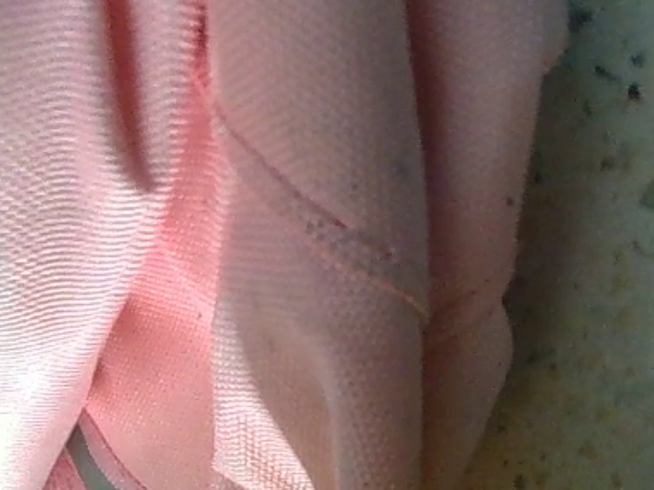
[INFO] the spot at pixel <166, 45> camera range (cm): 7.7
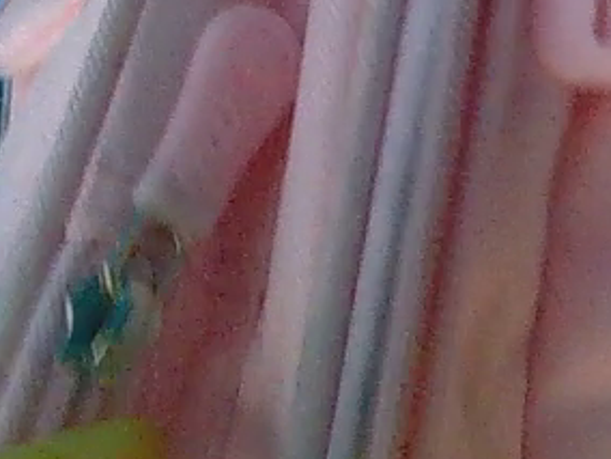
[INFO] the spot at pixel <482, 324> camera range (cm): 8.5
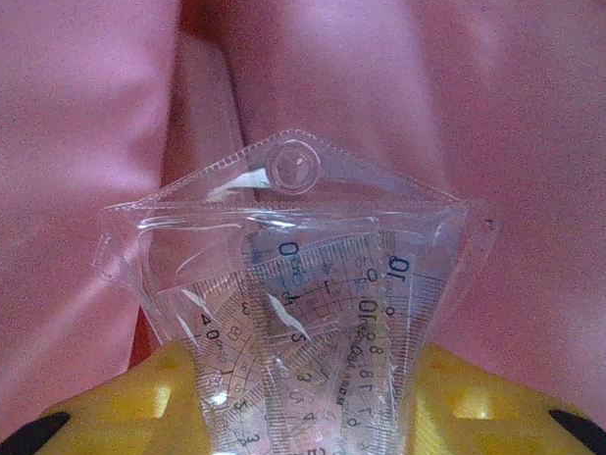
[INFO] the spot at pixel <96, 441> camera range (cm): 5.8
